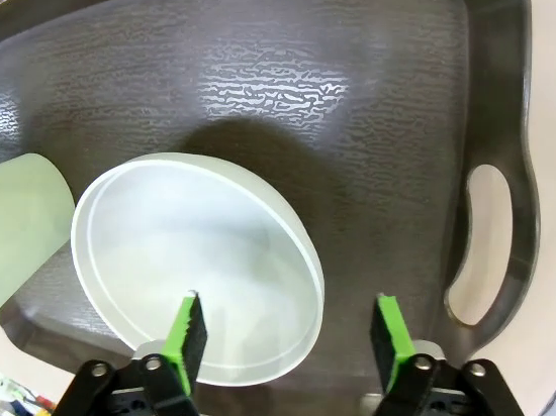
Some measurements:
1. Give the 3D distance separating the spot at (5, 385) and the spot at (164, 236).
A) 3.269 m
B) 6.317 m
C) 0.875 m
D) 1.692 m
C
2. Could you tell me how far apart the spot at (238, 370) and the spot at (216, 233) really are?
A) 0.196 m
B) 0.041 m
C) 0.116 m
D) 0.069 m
D
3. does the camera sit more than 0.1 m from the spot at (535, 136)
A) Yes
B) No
A
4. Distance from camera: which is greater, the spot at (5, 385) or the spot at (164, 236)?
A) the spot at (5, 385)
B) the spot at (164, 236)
A
